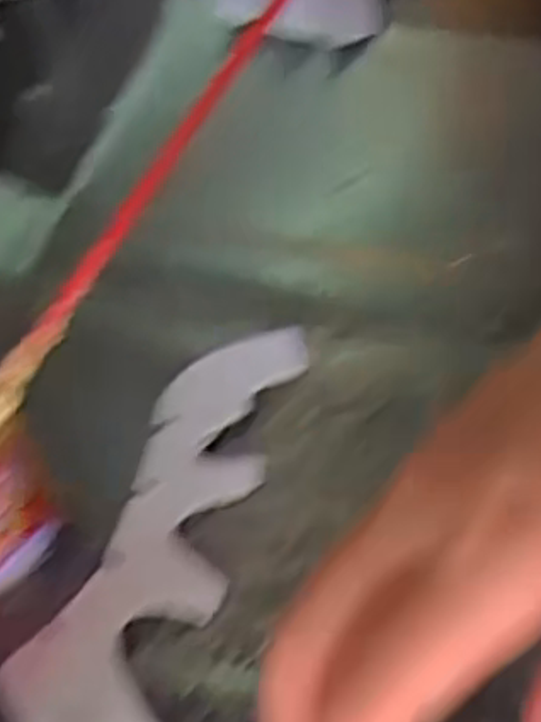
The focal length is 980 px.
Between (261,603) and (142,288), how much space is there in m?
0.182

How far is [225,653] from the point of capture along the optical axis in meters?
0.384

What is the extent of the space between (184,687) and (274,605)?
48 millimetres

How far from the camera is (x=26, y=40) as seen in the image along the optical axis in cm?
66.7

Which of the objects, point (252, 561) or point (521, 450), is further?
point (252, 561)

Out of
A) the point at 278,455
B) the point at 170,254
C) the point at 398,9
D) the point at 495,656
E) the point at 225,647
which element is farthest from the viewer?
the point at 398,9

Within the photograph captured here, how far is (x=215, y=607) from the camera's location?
0.398 metres

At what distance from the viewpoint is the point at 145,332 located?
0.496 m

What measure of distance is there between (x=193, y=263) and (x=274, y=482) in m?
0.146

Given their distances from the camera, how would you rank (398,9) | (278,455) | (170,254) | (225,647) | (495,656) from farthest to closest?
(398,9), (170,254), (278,455), (225,647), (495,656)

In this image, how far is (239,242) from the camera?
52.8 centimetres

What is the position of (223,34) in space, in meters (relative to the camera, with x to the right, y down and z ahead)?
(-0.023, -0.177, 0.588)

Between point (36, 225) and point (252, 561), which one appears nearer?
point (252, 561)

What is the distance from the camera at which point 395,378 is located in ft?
1.465

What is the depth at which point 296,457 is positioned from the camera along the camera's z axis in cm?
43.3

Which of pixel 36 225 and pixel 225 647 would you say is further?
pixel 36 225

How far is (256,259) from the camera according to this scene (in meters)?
0.528

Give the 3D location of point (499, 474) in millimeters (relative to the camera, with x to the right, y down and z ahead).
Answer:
(46, 23, 194)

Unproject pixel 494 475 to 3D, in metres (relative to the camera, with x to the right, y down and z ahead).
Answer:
(0.045, 0.023, 0.195)

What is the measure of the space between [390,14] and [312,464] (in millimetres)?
322

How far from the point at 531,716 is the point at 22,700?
24.4cm

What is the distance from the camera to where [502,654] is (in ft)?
0.607

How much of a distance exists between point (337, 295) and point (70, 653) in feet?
0.704
